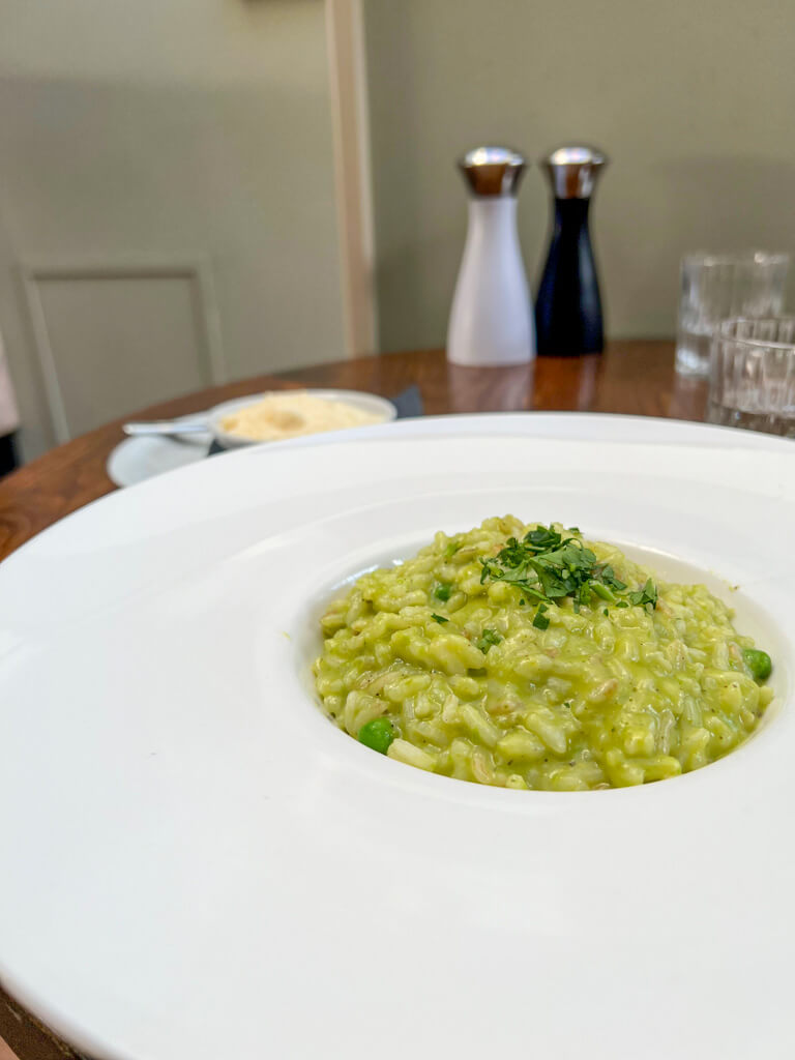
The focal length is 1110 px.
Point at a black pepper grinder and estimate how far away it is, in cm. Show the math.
Position in the image: (569, 260)
Edge pixels: (567, 355), (573, 147)
Apparent span = √((573 - 567)² + (355 - 147)²) = 208 px
Actual span ≈ 14.7 cm
Depth = focal length · actual span / apparent span = 1110 · 14.7 / 208 = 78.4 cm
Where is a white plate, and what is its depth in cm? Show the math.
Position in the image: (196, 446)
Edge pixels: (105, 466), (385, 398)
Apparent span = √((385 - 105)² + (466 - 398)²) = 288 px
Actual span ≈ 16.4 cm
Depth = focal length · actual span / apparent span = 1110 · 16.4 / 288 = 63.2 cm
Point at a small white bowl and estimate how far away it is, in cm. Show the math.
Position in the image: (324, 394)
Edge pixels: (208, 422), (390, 401)
Apparent span = √((390 - 208)² + (422 - 401)²) = 183 px
Actual span ≈ 10.8 cm
Depth = focal length · actual span / apparent span = 1110 · 10.8 / 183 = 65.5 cm
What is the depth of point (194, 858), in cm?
32.7
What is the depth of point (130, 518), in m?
0.46
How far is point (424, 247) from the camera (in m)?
0.99
